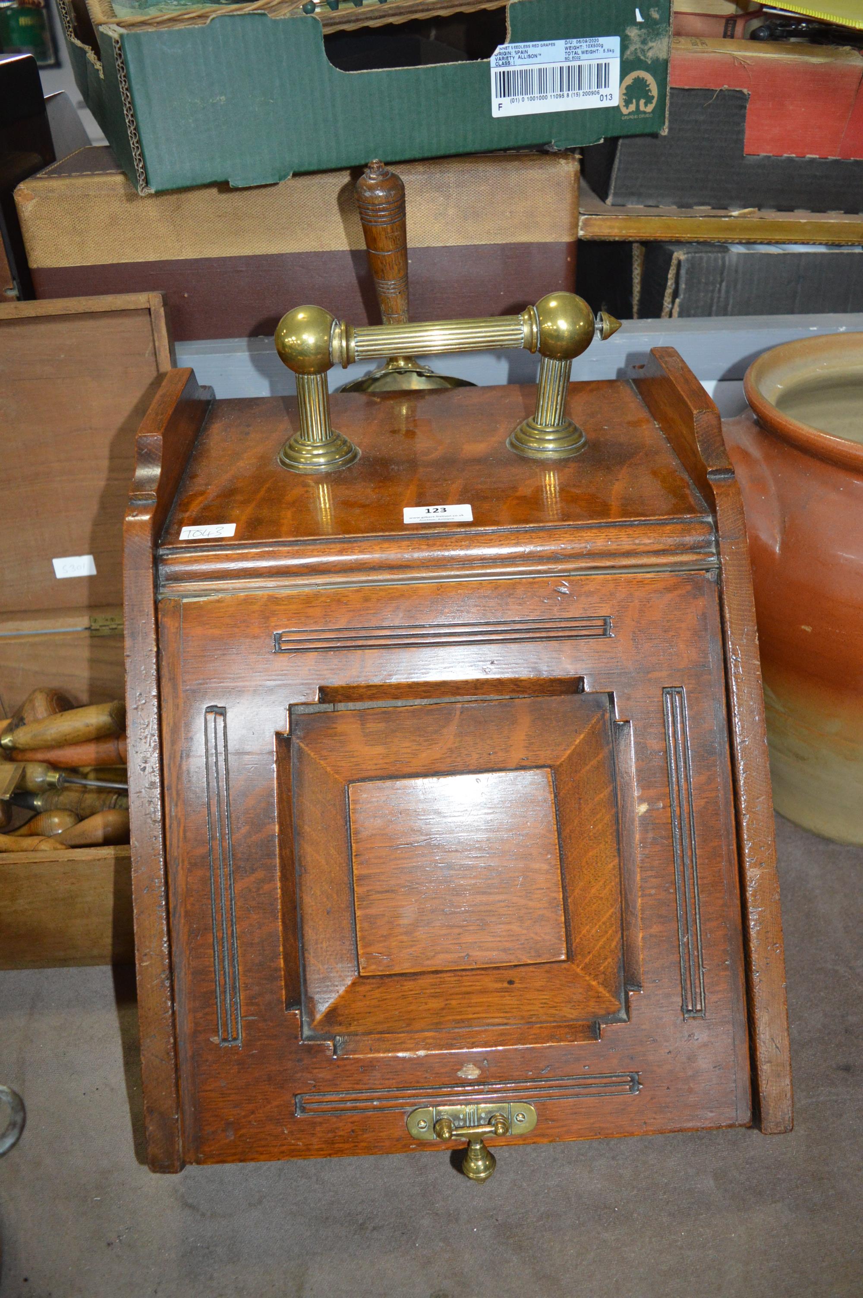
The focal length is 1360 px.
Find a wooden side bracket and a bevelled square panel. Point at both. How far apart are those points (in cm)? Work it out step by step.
Wooden side bracket: at (143, 740), depth ≈ 73.5 cm
Bevelled square panel: at (457, 863), depth ≈ 74.8 cm
Difference across the image ≈ 18.3 cm
Depth difference = 74.8 − 73.5 = 1.3 cm
Total distance = √(difference across the image² + depth difference²) = √(18.3² + 1.3²) = 18.3 cm
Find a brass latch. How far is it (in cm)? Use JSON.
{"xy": [473, 1129], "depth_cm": 73.7}
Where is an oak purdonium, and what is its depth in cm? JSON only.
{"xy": [451, 778], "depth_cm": 75.1}
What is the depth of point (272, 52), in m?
0.86
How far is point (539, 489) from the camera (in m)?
0.79
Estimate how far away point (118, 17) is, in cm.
86.2
